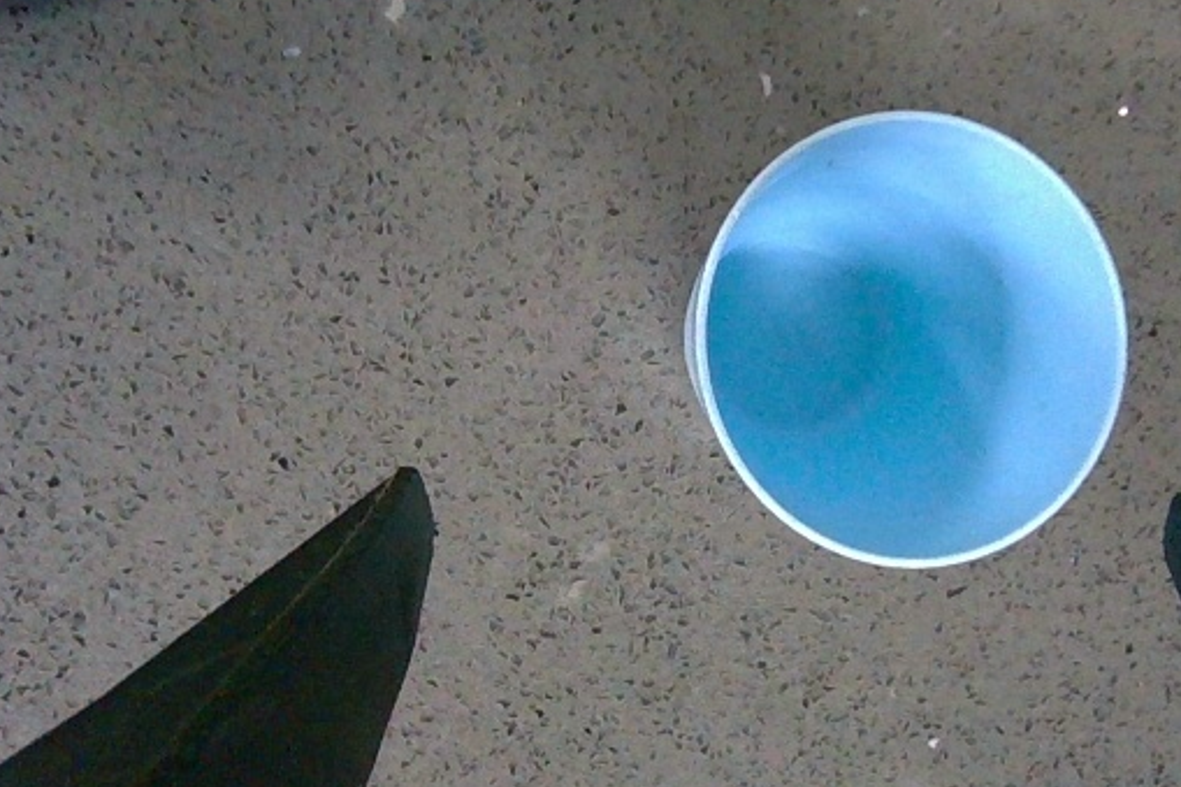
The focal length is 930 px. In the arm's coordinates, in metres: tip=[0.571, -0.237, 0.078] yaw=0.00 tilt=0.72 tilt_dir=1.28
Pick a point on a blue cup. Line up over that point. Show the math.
Blue cup: at (908, 328)
Where the gripper would land: (602, 481)
Offset right in the picture: about 0.072 m
Offset up in the picture: about 0.039 m
Picture right, in the arm's axes = (cos(yaw), sin(yaw)) = (cos(0.00), sin(0.00)) = (1.000, 0.000)
Picture up, in the arm's axes = (-sin(yaw), cos(yaw)) = (0.000, 1.000)
Move = offset right * picture right + offset up * picture up = 0.072 * (1.000, 0.000) + 0.039 * (0.000, 1.000) = (0.072, 0.039) m
Goal = tip + move = (0.571, -0.237) + (0.072, 0.039) = (0.643, -0.198) m
Distance to move = sqrt(0.072^2 + 0.039^2) = 0.082 m
Already lined up (within 0.02 m)? 0.082 >= 0.02, so no
